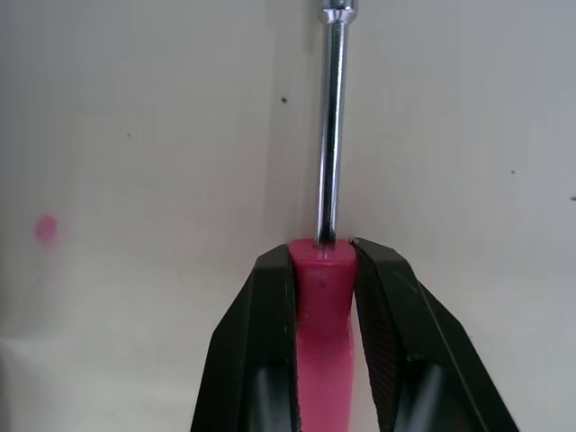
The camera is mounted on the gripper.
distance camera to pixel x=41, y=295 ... 10.9 cm
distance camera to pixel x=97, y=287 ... 10.8 cm
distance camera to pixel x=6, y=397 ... 11.6 cm
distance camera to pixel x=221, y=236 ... 10.2 cm
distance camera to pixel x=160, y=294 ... 10.9 cm
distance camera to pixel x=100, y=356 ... 11.5 cm
